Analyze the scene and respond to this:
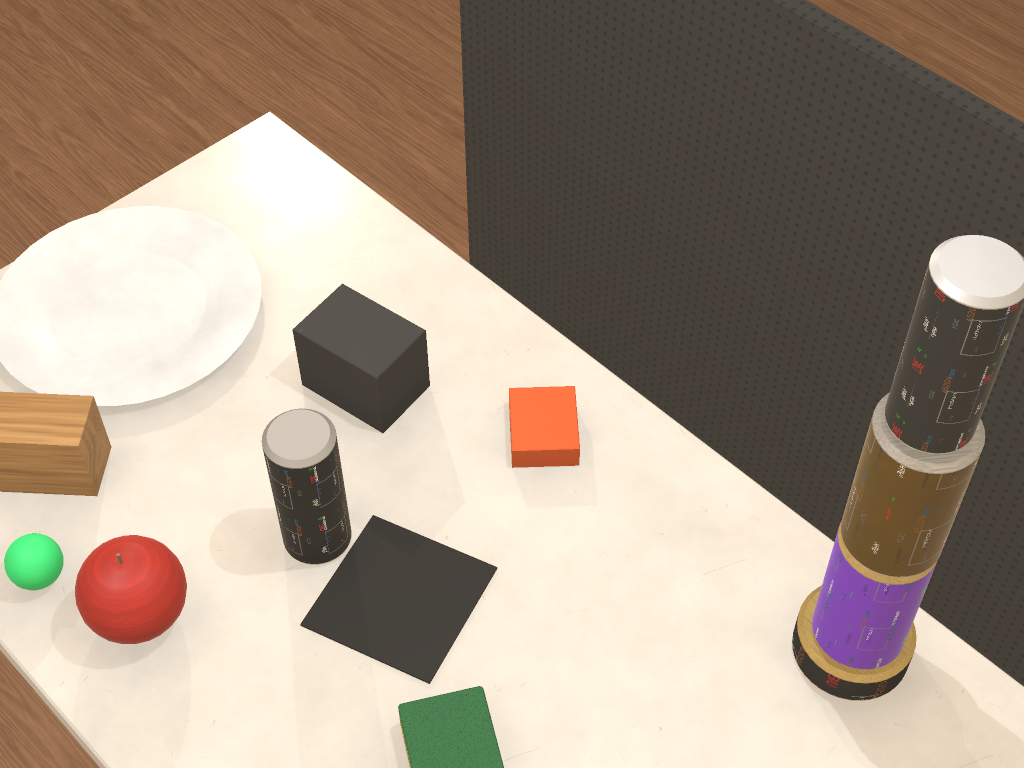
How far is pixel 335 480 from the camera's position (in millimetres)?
1095

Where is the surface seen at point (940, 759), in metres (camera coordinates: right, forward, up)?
(0.300, 1.058, -0.263)

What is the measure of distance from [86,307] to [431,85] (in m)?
1.425

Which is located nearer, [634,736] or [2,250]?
[634,736]

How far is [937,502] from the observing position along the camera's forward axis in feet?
2.953

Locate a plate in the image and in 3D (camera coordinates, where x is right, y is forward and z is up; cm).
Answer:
(127, 305), at (-33.8, 132.6, 6.9)

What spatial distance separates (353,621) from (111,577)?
17.9 centimetres

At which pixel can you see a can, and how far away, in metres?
[955,343], 0.801 metres

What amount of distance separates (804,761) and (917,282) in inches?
18.82

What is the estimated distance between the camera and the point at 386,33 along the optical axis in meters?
2.746

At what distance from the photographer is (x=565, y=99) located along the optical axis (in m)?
1.582

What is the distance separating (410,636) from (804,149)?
0.570m

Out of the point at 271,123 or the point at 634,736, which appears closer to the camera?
the point at 634,736

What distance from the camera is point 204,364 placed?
4.171 feet

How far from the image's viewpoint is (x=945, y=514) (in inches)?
36.03

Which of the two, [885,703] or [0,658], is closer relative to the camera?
[885,703]

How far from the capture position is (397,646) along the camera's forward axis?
1.114 m

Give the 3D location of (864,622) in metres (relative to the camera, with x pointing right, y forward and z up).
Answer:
(0.236, 1.012, -0.160)

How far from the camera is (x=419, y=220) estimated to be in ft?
8.014
